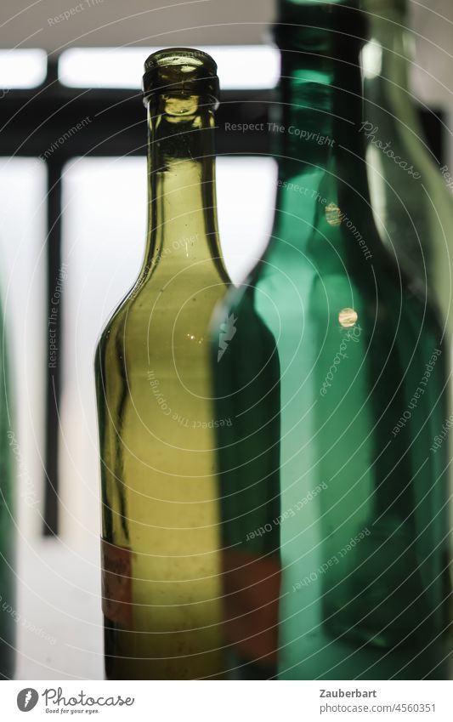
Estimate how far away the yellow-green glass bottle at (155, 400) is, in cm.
26.1
